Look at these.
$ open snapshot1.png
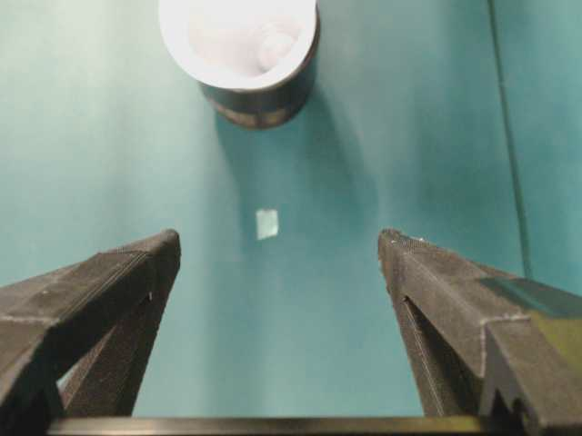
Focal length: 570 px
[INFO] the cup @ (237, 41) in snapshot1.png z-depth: 13 in
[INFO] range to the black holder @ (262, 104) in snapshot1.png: 12 in
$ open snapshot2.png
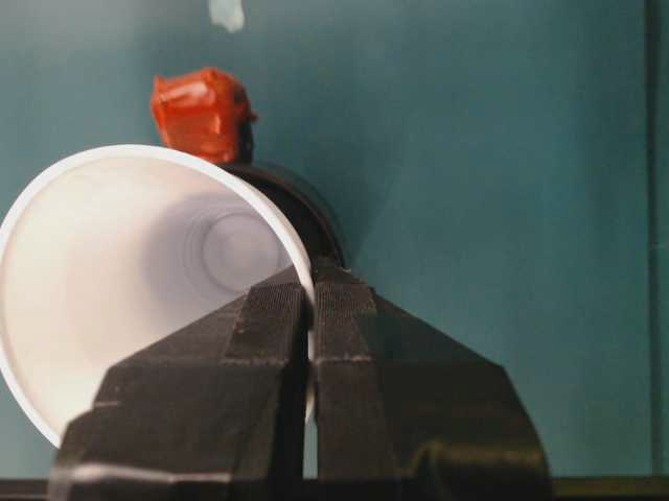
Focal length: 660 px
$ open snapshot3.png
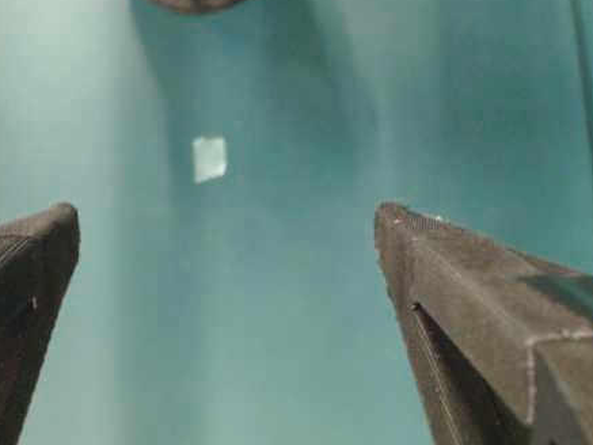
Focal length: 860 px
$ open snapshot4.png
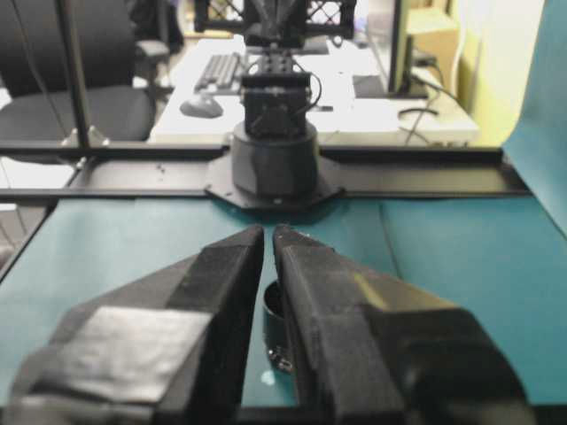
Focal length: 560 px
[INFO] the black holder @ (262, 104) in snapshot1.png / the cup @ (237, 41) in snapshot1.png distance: 2 in
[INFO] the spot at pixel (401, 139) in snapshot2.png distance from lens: 9 in
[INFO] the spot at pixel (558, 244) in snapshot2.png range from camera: 10 in
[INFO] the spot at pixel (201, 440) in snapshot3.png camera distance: 13 in
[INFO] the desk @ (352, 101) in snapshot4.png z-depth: 53 in
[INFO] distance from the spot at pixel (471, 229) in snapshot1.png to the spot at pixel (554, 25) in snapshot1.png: 6 in
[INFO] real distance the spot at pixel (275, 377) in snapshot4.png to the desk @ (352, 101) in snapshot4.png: 38 in
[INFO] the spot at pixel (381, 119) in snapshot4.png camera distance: 48 in
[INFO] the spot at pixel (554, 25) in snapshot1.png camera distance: 14 in
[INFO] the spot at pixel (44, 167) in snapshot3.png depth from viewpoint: 13 in
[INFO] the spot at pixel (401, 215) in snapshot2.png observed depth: 10 in
